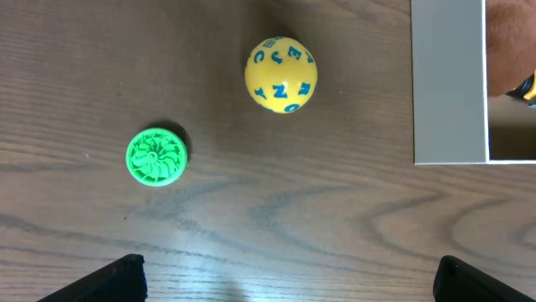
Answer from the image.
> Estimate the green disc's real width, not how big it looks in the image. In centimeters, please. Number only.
5.2
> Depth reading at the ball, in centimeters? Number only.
24.7
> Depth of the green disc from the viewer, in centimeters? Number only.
26.7
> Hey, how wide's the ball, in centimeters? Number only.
6.1
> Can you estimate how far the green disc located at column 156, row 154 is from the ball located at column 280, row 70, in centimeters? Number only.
13.0
